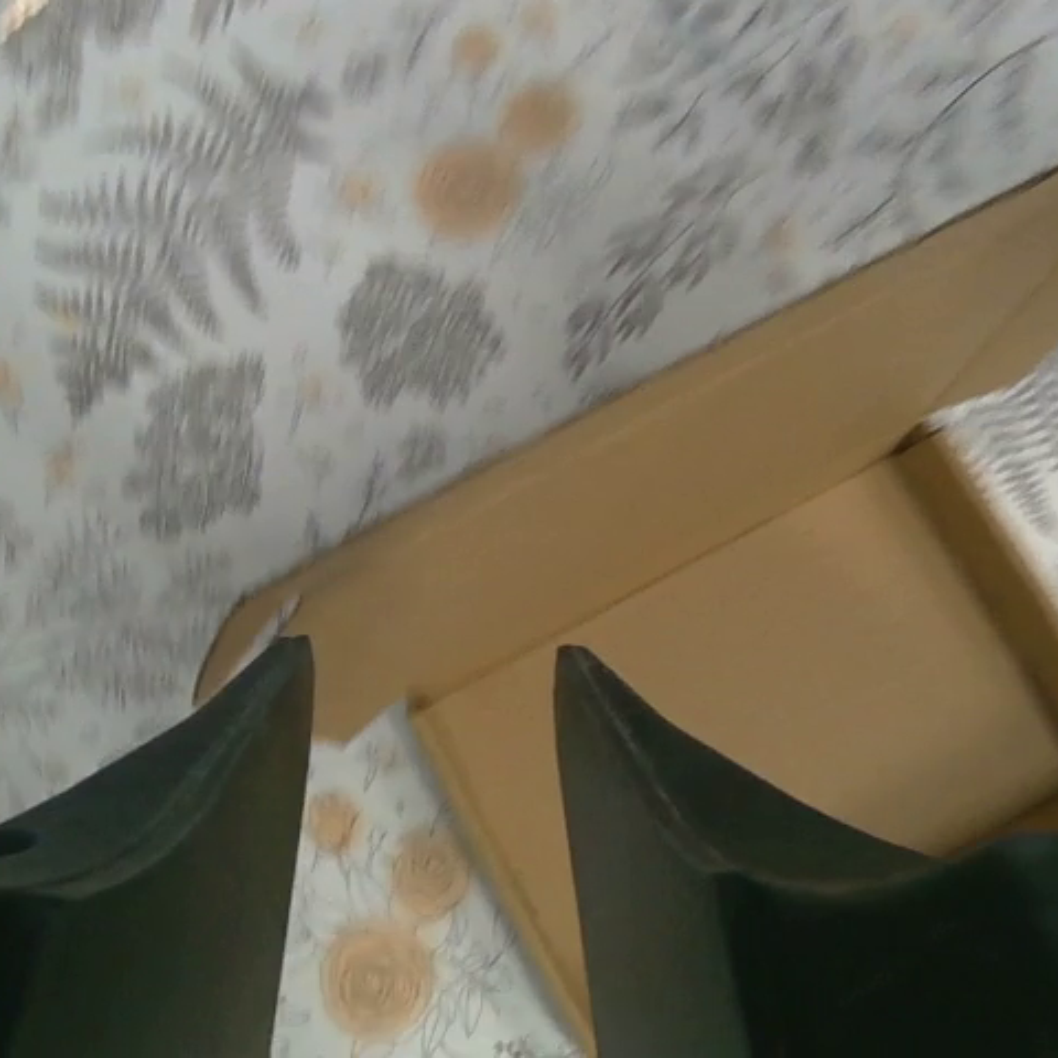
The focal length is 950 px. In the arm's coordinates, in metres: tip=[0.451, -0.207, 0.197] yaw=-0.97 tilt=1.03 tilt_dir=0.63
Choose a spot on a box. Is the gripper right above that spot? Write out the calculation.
Box: pixel (710, 563)
Spot straight below the gripper: (467, 677)
Error right in the picture ≈ 0.086 m
Error up in the picture ≈ 0.041 m
Picture right, in the arm's axes = (cos(yaw), sin(yaw)) = (cos(-0.97), sin(-0.97)) = (0.565, -0.825)
Picture up, in the arm's axes = (-sin(yaw), cos(yaw)) = (0.825, 0.565)
Move = error right × picture right + error up × picture up = 0.086 × (0.565, -0.825) + 0.041 × (0.825, 0.565) = (0.082, -0.048) m
New position = tip + move = (0.451, -0.207) + (0.082, -0.048) = (0.533, -0.255) m
Length of the move = √(0.082² + (-0.048)²) = 0.095 m
Lined up (within 0.02 m)? 0.095 ≥ 0.02, so no
